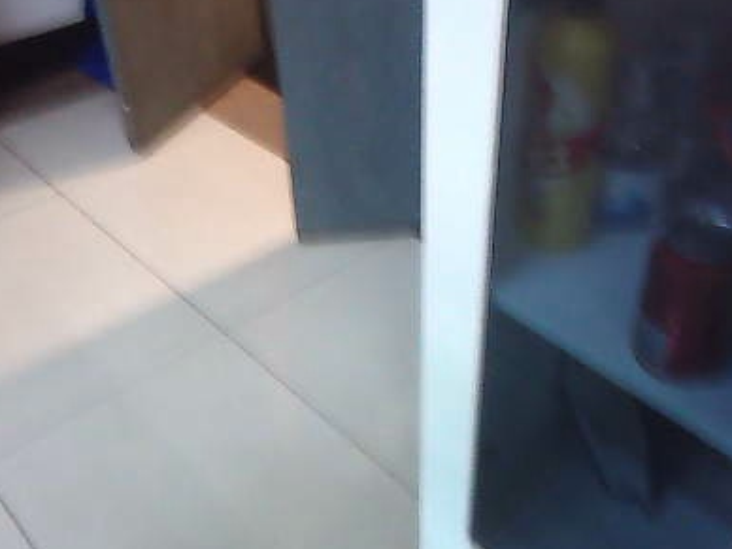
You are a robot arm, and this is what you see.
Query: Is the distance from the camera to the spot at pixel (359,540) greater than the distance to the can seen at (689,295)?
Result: yes
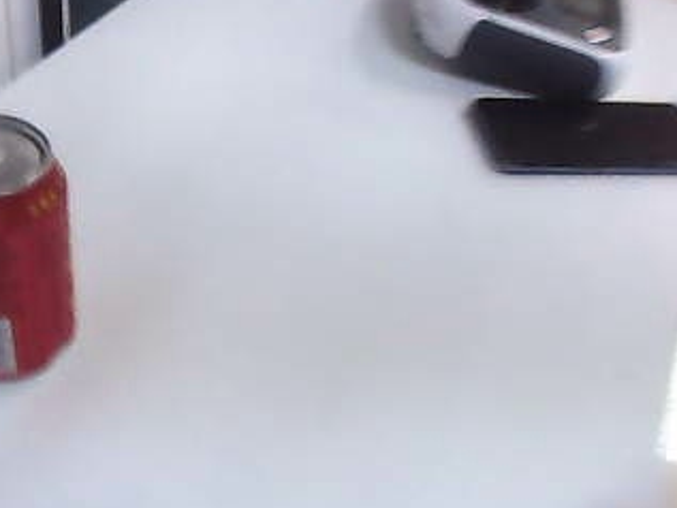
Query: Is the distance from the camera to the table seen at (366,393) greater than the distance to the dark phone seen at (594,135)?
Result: no
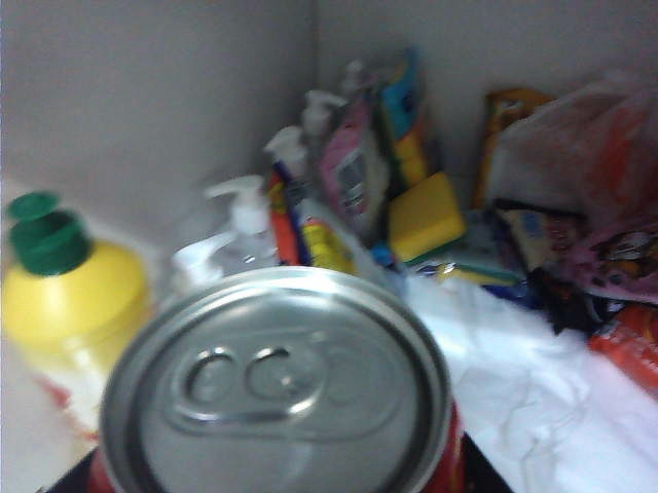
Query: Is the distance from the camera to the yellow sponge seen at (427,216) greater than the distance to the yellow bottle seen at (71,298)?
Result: yes
